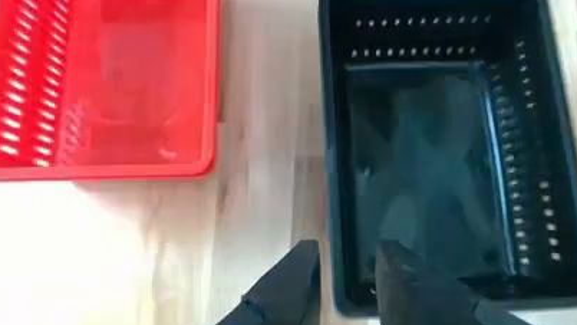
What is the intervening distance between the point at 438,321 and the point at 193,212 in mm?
227

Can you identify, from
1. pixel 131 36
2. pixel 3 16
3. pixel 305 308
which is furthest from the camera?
pixel 131 36

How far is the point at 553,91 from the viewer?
22.3 centimetres

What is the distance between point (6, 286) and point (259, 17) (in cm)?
22.5

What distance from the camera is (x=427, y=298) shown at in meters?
0.073

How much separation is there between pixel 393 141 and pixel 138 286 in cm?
17.3

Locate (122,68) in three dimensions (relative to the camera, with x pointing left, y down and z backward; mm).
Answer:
(107, -61, -308)

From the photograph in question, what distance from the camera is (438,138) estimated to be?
11.17 inches

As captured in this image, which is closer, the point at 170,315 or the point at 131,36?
the point at 170,315

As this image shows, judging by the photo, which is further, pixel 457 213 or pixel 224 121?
pixel 224 121

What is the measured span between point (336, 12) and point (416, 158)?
0.098 meters

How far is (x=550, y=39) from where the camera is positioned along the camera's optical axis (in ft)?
0.755

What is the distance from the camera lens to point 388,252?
0.315ft

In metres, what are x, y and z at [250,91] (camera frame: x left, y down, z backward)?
(0.024, -0.045, -0.301)

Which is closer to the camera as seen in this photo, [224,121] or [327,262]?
[327,262]

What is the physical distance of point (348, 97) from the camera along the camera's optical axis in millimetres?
294

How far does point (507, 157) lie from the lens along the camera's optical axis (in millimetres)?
267

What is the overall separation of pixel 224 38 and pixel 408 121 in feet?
0.434

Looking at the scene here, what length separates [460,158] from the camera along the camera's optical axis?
0.279 meters

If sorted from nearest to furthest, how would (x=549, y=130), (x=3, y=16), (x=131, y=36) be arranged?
(x=549, y=130)
(x=3, y=16)
(x=131, y=36)

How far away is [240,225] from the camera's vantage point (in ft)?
0.903

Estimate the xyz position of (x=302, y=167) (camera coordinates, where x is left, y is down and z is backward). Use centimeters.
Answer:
(-0.9, 0.3, -28.4)

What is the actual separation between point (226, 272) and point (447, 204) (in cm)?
13.5
